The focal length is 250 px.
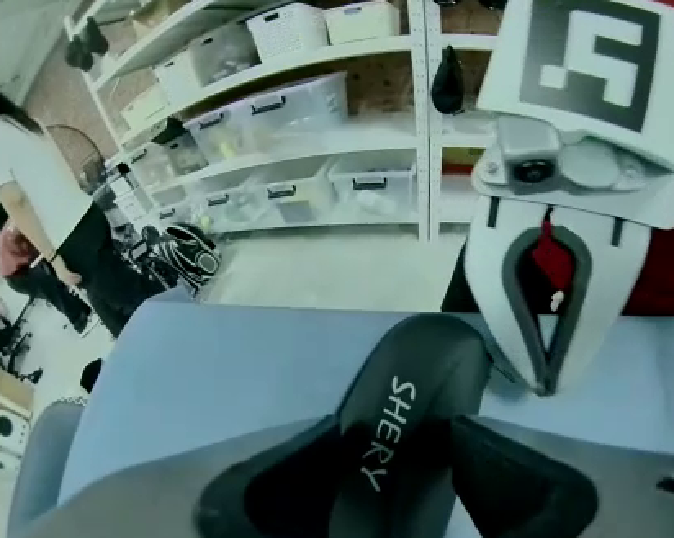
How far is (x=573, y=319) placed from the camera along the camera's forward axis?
0.09 meters

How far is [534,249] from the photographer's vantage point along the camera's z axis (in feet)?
0.35

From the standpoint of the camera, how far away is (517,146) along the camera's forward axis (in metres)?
0.08

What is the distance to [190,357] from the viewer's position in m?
0.26

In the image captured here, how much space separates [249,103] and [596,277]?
4.641ft

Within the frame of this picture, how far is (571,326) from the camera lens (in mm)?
87

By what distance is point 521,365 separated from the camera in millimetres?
106

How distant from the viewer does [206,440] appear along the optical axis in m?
0.19

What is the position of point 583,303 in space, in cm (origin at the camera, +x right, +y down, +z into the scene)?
(11.8, 1.4, 8.2)

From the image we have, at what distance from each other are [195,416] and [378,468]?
0.698ft

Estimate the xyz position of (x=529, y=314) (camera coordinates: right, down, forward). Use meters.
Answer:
(0.100, 0.023, 0.103)

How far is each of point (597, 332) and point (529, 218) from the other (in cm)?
7.0

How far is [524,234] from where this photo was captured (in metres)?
0.10

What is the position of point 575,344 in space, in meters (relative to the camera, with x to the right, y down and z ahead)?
(0.120, 0.037, 0.085)

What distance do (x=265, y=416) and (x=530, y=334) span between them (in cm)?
21.1

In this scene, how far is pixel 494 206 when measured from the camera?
4.40 inches
